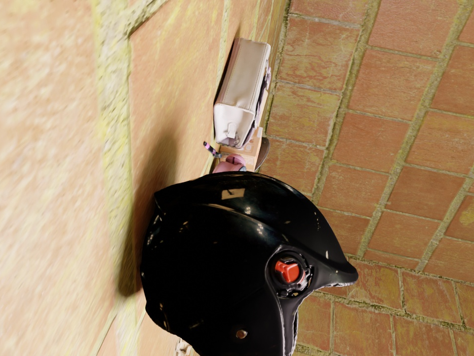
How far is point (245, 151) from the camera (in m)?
1.133
